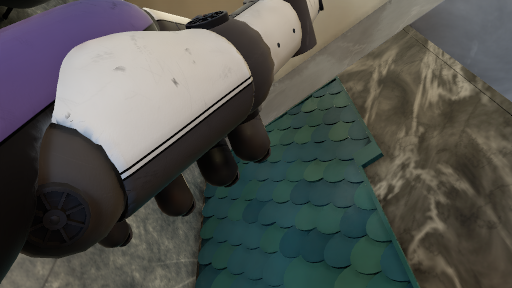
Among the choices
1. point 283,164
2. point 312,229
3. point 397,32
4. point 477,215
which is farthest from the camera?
point 397,32

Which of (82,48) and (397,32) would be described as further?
(397,32)

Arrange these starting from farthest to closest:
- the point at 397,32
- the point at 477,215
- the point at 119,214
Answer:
the point at 397,32 → the point at 477,215 → the point at 119,214

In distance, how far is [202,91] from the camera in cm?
15.3

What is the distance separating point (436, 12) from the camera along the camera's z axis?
2207 millimetres

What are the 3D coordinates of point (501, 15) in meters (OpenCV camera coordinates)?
(1.128, -0.590, 2.227)

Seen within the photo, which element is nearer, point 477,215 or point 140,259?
point 477,215

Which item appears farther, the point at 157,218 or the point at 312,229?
the point at 157,218

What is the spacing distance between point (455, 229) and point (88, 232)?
1.210 m

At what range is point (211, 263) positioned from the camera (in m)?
1.777

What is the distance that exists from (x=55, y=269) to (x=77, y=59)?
123.7 cm

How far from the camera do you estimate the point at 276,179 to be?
6.296ft

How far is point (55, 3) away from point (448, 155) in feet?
5.710

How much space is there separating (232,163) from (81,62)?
7.26 inches

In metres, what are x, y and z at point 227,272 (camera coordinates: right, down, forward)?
(-0.098, 0.442, 1.666)

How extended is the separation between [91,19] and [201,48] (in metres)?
0.039

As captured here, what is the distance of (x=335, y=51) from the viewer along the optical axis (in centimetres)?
255.3

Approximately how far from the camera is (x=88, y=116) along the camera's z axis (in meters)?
0.127

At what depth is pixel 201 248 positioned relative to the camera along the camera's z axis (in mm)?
1914

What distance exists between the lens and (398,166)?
151.6cm

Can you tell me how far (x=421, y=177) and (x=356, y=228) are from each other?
0.790 ft

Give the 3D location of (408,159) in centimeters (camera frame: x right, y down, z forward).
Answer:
(47.5, 4.8, 151.0)

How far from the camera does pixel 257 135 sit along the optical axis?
0.290 m
